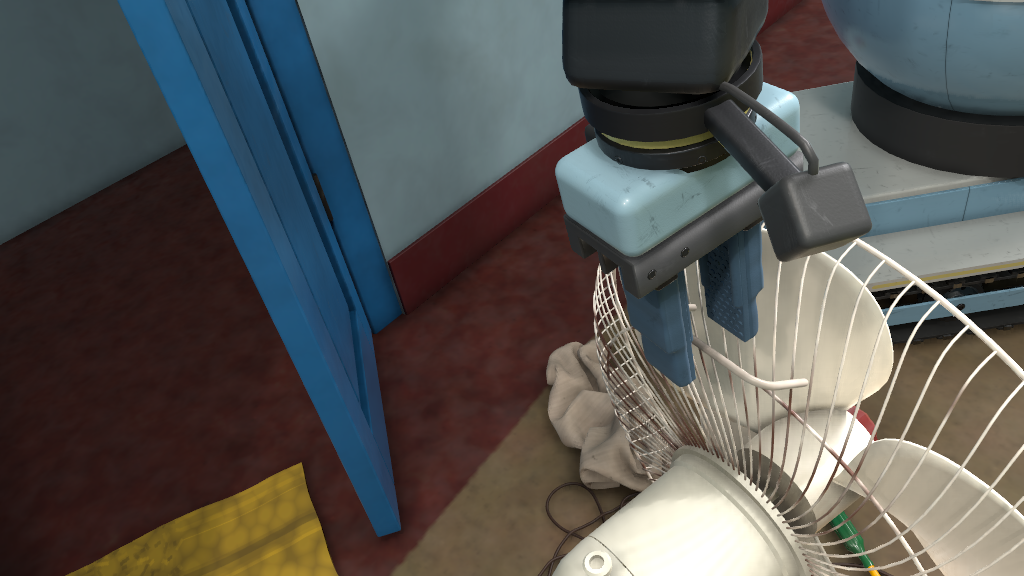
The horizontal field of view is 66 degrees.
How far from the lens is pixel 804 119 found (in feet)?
4.173

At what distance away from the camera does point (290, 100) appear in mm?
1089

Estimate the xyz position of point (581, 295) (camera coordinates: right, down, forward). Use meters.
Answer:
(0.119, 0.013, 1.354)

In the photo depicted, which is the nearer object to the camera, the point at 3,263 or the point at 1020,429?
the point at 1020,429

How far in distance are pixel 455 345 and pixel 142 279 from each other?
0.745 meters

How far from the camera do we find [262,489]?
113.0 centimetres

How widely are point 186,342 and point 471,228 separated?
0.558m

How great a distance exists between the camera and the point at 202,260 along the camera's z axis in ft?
5.389

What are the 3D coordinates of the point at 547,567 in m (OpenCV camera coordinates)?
(0.043, 0.342, 0.968)

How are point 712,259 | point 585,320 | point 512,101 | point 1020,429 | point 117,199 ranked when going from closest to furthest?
point 712,259
point 1020,429
point 585,320
point 512,101
point 117,199

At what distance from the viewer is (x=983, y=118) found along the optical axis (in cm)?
104.6

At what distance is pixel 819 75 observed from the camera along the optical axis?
1802 millimetres

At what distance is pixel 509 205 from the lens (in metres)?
1.498

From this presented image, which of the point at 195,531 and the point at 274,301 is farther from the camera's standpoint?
the point at 195,531

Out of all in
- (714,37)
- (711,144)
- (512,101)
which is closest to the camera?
(714,37)

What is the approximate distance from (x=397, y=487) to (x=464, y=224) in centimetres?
51.0

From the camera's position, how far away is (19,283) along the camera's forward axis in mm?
1695

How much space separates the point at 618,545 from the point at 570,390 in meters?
0.666

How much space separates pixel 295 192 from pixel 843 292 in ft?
2.321

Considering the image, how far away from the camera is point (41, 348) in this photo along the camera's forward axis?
4.924 ft

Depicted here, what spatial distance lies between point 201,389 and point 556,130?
80.3 centimetres

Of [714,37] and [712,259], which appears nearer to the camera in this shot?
[714,37]

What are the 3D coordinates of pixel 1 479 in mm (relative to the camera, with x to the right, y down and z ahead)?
(-806, 303, 1250)
